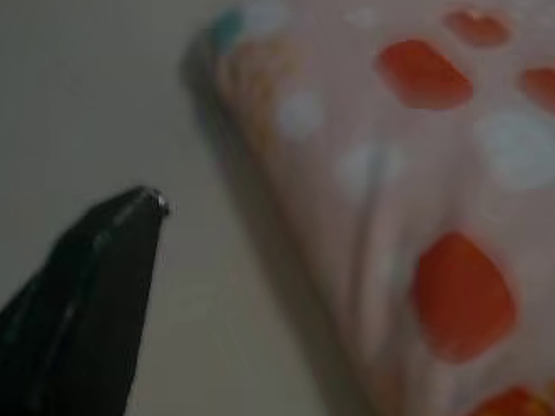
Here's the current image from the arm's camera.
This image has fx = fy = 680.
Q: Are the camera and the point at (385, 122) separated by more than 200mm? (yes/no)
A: yes
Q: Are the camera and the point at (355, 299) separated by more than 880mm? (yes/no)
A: no
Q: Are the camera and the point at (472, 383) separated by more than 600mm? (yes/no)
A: no
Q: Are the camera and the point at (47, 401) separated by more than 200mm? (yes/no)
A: no
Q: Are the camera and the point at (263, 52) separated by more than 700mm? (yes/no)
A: no
